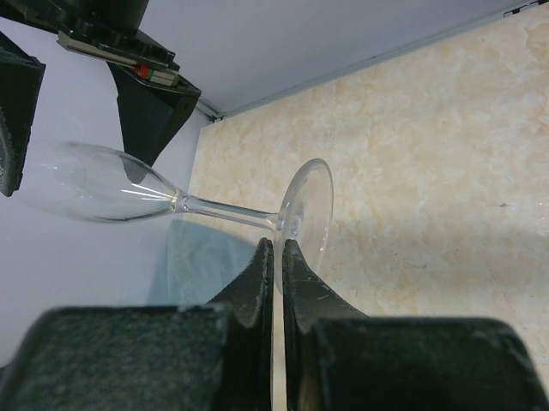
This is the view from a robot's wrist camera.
straight-line distance the surface at 153,27 to the surface at 63,20 (cm) = 54.9
distance camera to the surface at 153,27 (cm) = 63.3
sensor-to-surface at 455,57 distance (cm) = 49.8
distance from camera to the surface at 183,13 (cm) = 59.6
camera depth of the surface at 63,20 (cm) = 16.3
distance from the surface at 520,290 to the surface at 455,57 (cm) = 34.3
sensor-to-surface at 53,227 distance (cm) = 56.9
